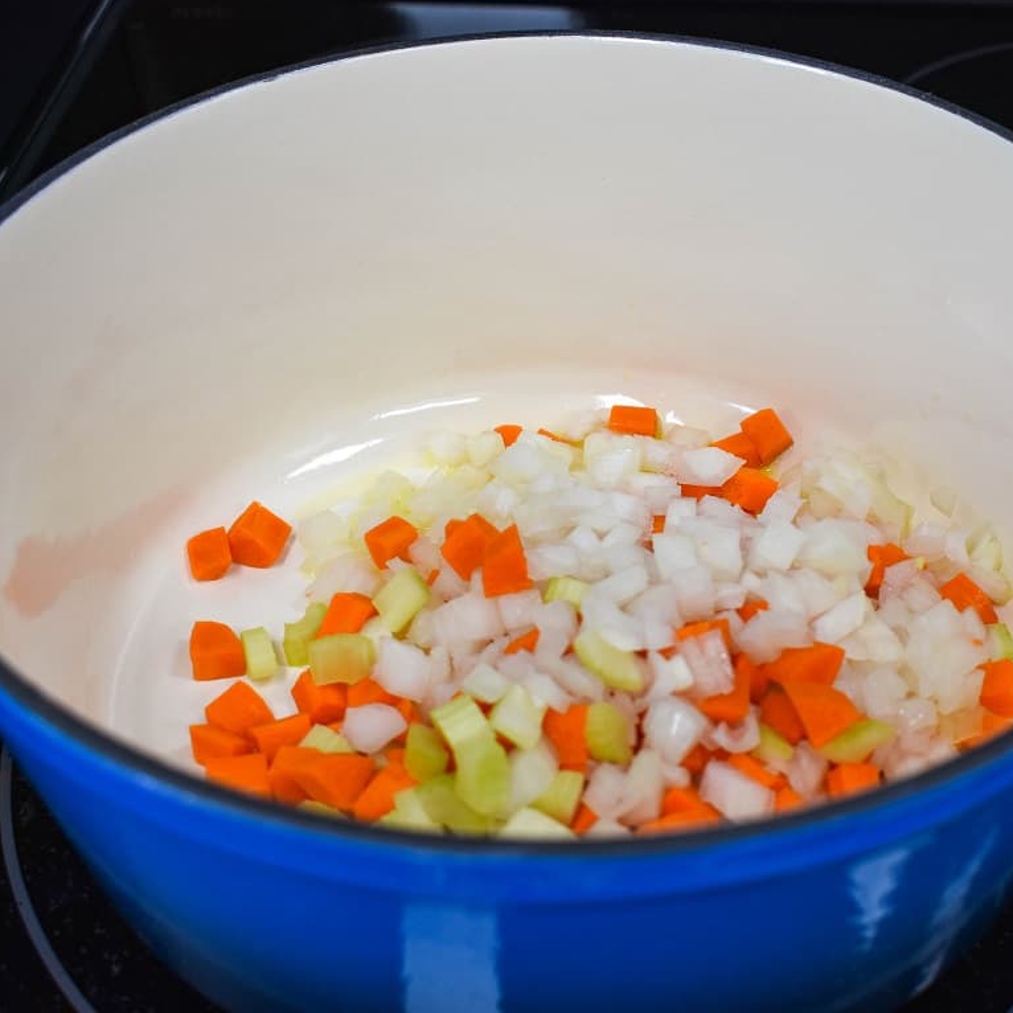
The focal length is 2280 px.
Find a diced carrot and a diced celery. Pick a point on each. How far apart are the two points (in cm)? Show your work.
Diced carrot: pixel (324, 774), depth: about 38.4 cm
Diced celery: pixel (474, 757), depth: about 37.7 cm
Difference in the image plane: about 2.6 cm
Depth difference = 38.4 - 37.7 = 0.7 cm
Straight-line distance = sqrt(difference in the image plane^2 + depth difference^2) = sqrt(2.6^2 + 0.7^2) = 2.7 cm
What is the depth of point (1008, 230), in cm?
41.6
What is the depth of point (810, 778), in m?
0.384
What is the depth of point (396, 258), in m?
0.465
